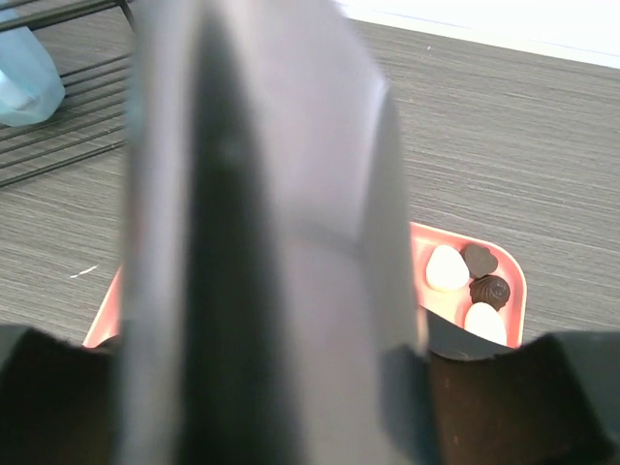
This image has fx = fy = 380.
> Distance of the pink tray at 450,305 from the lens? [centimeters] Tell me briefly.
Close to 29.1 cm.
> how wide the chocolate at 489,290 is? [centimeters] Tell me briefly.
Maybe 2.8 cm.
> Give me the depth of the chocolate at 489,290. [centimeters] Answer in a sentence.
I'd estimate 28.0 cm.
